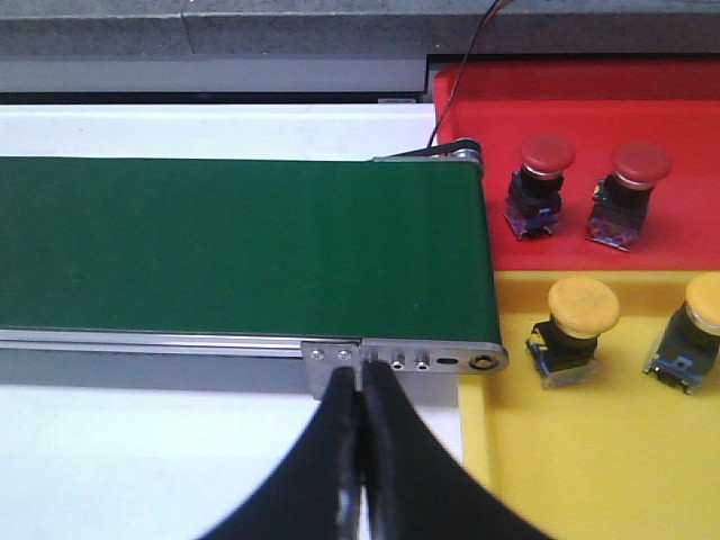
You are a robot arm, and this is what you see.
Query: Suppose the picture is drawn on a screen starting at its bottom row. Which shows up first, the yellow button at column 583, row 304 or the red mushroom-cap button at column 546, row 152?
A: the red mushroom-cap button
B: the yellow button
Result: B
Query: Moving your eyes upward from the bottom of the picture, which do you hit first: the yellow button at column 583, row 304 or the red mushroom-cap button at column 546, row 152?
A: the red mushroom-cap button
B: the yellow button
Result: B
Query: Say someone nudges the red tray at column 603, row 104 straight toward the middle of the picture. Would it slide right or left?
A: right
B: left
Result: B
